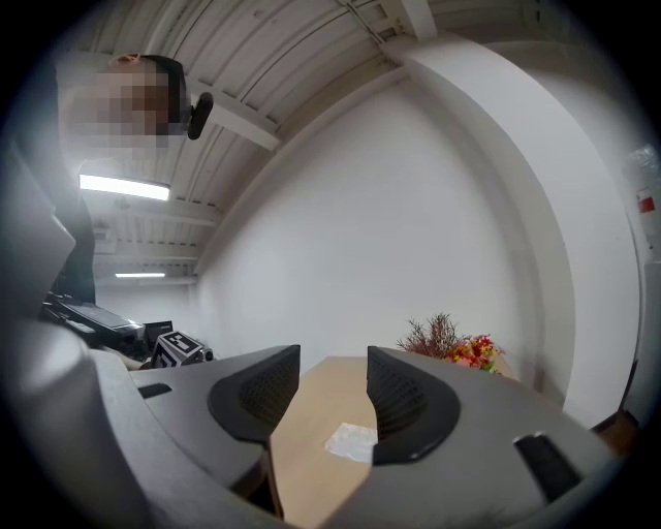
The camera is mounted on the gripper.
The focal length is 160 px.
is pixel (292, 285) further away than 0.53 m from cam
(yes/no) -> yes
